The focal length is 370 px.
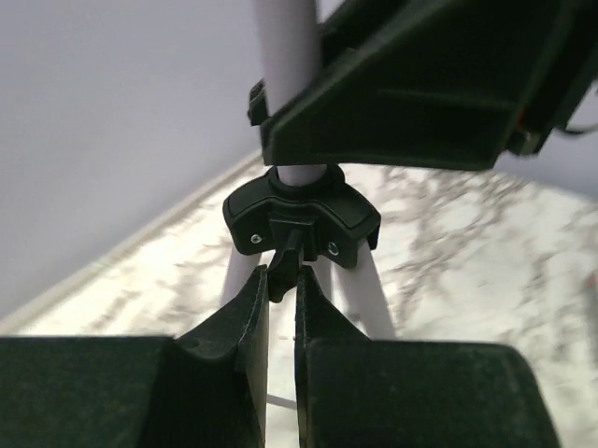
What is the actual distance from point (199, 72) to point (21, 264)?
0.38 metres

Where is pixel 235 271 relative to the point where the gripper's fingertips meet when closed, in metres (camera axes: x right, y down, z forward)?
(-0.022, -0.001, 0.008)

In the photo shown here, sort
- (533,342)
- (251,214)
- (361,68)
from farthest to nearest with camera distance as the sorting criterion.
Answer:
(533,342)
(251,214)
(361,68)

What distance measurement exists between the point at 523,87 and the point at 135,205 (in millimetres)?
577

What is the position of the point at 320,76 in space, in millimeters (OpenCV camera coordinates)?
(6, -45, 108)

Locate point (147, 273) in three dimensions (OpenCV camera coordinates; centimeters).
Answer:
(-22.5, 6.5, 53.0)

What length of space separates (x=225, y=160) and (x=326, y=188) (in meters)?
0.60

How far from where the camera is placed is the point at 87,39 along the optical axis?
17.04 inches

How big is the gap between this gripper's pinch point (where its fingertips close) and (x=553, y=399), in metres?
0.36

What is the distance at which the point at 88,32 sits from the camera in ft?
1.41

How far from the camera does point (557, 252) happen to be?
0.49 metres

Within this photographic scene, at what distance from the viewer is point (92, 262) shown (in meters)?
0.56

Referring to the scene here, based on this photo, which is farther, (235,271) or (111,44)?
(111,44)

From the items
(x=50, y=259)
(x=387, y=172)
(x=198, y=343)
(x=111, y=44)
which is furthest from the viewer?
(x=387, y=172)

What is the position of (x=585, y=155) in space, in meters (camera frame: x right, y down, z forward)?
(0.433, -0.112, 0.554)

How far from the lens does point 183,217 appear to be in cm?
61.1

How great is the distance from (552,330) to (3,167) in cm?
65.6

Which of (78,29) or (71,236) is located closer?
(78,29)

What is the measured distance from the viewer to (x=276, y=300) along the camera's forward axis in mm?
120

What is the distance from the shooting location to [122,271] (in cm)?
53.6

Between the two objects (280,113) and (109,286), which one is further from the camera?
(109,286)

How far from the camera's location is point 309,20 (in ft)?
0.33

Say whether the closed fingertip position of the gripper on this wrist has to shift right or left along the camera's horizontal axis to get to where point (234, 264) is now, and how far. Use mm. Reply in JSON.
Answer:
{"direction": "left", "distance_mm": 22}

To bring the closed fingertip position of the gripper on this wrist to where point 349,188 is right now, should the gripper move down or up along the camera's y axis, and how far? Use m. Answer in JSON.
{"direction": "up", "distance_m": 0.034}

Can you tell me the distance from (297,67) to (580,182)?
65.0 centimetres

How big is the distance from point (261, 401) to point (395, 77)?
0.10 m

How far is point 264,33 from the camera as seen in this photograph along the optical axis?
0.331 feet
